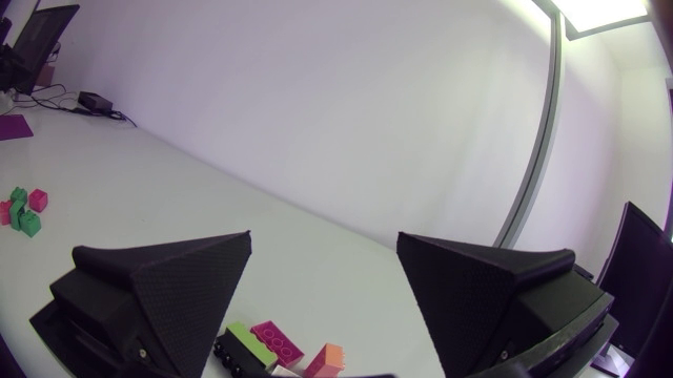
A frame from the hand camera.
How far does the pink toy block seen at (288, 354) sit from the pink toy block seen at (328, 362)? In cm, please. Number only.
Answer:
6.5
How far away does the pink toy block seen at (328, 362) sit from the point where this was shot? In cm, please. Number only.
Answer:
17.8
